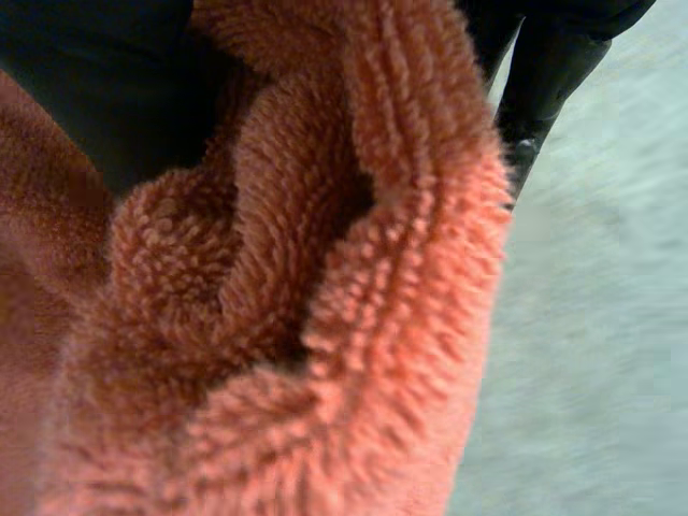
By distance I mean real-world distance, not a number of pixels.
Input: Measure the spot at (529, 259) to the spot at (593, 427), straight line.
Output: 19.8 centimeters
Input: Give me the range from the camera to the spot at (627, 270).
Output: 49.5 centimeters
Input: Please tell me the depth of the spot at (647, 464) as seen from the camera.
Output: 44.8 centimeters
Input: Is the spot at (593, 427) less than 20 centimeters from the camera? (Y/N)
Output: N
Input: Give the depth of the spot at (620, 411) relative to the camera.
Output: 46.3 centimeters
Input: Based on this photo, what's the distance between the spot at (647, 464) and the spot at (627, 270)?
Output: 21.2 centimeters
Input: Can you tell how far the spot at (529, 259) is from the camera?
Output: 51.6 centimeters
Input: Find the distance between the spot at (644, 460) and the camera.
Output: 44.9 centimeters
